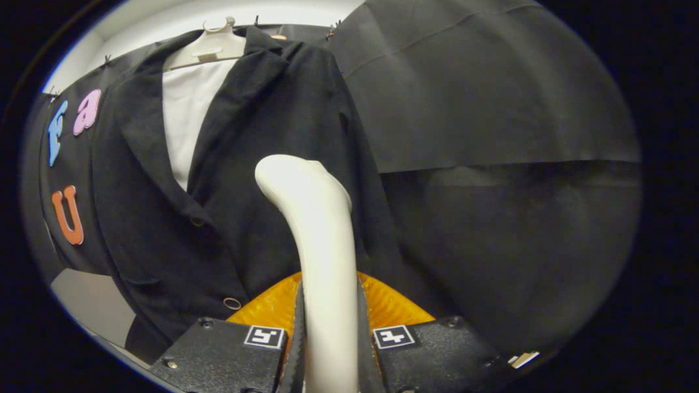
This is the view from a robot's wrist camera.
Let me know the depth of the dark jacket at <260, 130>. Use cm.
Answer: 20.6
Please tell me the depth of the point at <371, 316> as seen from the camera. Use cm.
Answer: 8.8
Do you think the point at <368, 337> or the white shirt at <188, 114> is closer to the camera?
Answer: point at <368, 337>
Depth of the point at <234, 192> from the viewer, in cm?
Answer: 19.6
